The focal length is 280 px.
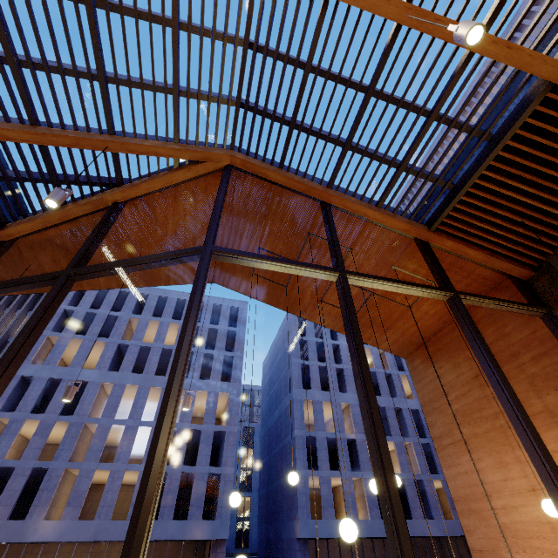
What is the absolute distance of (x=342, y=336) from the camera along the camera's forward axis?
33906mm

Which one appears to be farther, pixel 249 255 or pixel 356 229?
pixel 356 229

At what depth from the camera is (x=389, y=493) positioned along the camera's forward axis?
2.41m

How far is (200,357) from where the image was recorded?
90.7 ft

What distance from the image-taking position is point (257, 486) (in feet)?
140

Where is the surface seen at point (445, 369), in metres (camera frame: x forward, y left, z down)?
(7.00, -4.16, 2.26)

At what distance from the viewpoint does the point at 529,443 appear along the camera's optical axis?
3.18m

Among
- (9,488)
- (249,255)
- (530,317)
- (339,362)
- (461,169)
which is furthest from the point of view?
(339,362)

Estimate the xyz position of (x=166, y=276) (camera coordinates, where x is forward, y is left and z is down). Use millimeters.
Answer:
(7812, 3137, -61)

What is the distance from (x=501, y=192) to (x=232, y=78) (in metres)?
4.88

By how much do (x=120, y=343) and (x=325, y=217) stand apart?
2781cm

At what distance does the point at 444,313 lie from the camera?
6.93 meters

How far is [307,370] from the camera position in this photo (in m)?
31.5

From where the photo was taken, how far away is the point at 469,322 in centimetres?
421

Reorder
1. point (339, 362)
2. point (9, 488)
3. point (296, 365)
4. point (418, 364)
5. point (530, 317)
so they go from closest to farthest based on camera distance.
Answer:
point (530, 317) < point (418, 364) < point (9, 488) < point (296, 365) < point (339, 362)

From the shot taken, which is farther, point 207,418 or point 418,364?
point 207,418

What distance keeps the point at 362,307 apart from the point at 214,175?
4.95 m

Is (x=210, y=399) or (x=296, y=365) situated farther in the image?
(x=296, y=365)

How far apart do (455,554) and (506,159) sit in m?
39.5

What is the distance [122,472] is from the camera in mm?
20406

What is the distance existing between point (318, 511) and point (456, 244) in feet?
110

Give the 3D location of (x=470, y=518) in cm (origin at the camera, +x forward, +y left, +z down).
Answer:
(577, -395, 495)

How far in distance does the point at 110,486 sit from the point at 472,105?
3775 centimetres
